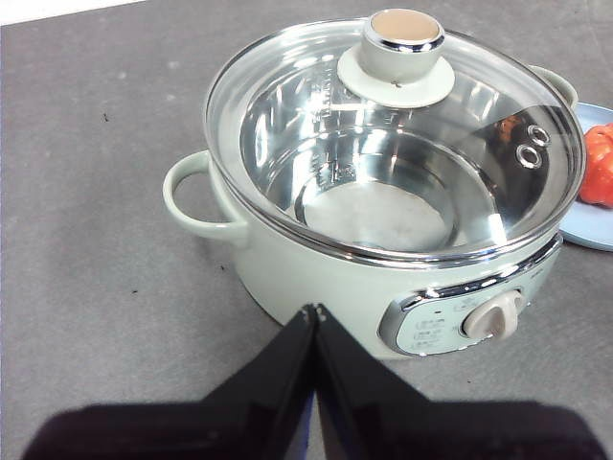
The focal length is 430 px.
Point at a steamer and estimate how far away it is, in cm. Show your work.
Location: (317, 278)
Opposite edges: (205, 102), (554, 260)
Size in the image = √((554 - 205)² + (260 - 102)²) = 383 px
Real size ≈ 23.3 cm
Depth = focal length · real size / size in the image = 430 · 23.3 / 383 = 26.2 cm
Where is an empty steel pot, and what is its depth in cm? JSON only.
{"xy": [373, 206], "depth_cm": 37.3}
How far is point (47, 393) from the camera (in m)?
0.314
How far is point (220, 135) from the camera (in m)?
0.274
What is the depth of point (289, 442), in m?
0.089
